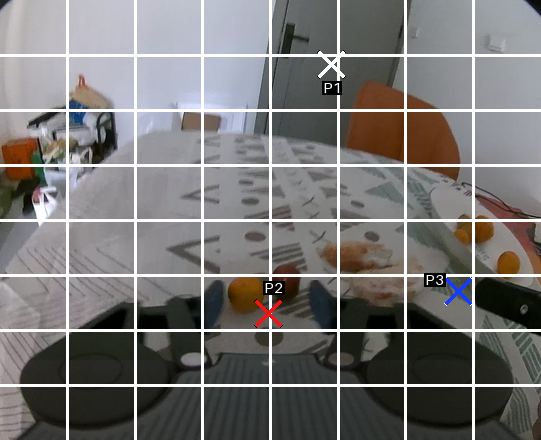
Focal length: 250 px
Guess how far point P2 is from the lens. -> Approximately 17.0 centimetres
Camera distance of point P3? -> Approximately 20.8 centimetres
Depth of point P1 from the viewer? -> Approximately 134.9 centimetres
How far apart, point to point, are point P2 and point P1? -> Approximately 166.5 centimetres
